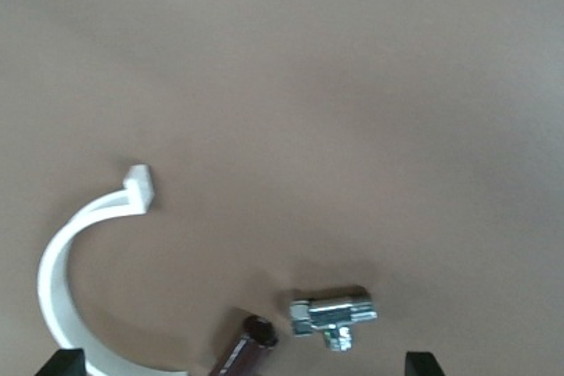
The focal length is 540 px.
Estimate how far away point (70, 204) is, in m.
0.38
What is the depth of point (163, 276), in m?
0.40
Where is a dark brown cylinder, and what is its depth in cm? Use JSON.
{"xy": [241, 355], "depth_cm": 38.4}
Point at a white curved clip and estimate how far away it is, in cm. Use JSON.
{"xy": [57, 301], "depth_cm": 39.4}
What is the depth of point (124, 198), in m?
0.36
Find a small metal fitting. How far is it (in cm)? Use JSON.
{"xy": [332, 316], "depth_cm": 37.2}
